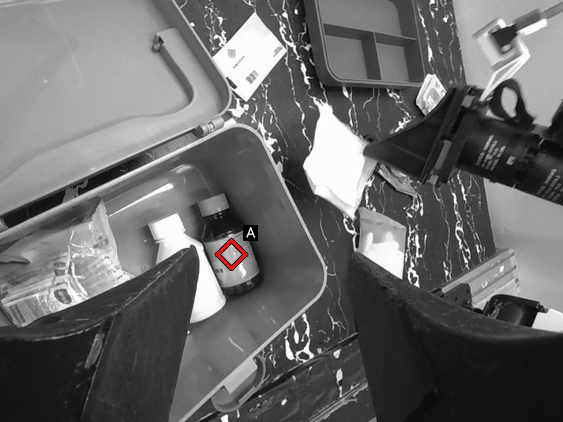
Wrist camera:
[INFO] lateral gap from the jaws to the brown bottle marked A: 4.1 cm to the left
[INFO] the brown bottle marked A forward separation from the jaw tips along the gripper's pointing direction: 10.2 cm
